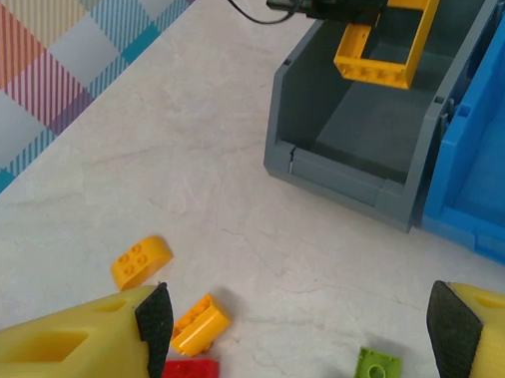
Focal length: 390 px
my fingertips and the green brick at (x=375, y=370), less than 100 mm apart?
No.
How far forward must the end effector still travel before its fingertips draw even with the red brick at (x=188, y=377)? [mm] Reply in plain English.
That'd be 141 mm.
In this wrist-cam shot, is the orange brick at (x=141, y=262) on the left or the right side of the fingers? Reply in plain English.
Looks like left.
What left-right shift would put the TCP in line with the red brick at (x=188, y=377)? [mm] Reply in plain English.
My estimate is 89 mm left.
How far away along the pointing direction is the orange brick at (x=141, y=262) from the gripper fingertips? [mm] Reply in plain English.
240 mm.
